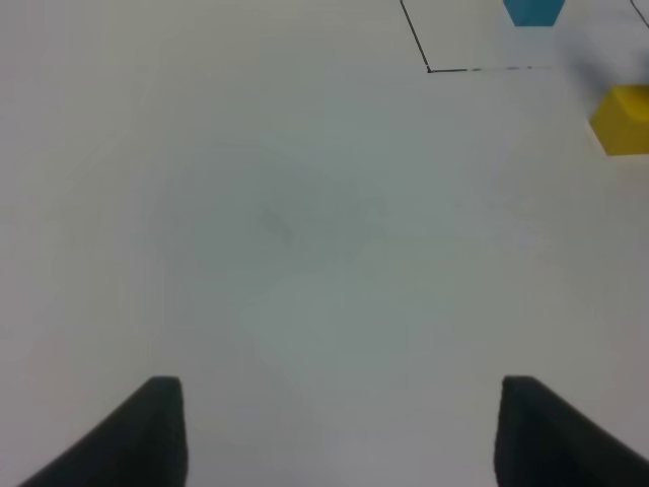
Identify whether the yellow block at (x=621, y=121) is left or right of the gripper in the image.
Options: left | right
Answer: right
Along the approach direction, how far must the gripper still advance to reach the yellow block at (x=621, y=121)?
Options: 9.7 centimeters | 18.8 centimeters | 5.0 centimeters | 36.4 centimeters
Answer: 36.4 centimeters
